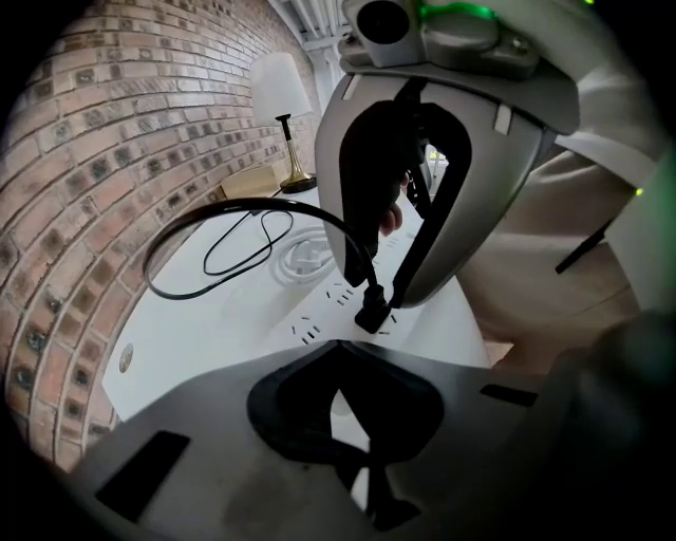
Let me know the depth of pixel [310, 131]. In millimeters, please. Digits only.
1703

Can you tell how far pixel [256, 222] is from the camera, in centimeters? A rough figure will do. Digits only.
33

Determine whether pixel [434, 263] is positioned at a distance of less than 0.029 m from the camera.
No.

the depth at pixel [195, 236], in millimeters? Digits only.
358

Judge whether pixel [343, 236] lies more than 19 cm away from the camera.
No.

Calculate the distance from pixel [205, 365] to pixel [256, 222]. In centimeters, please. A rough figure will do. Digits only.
30

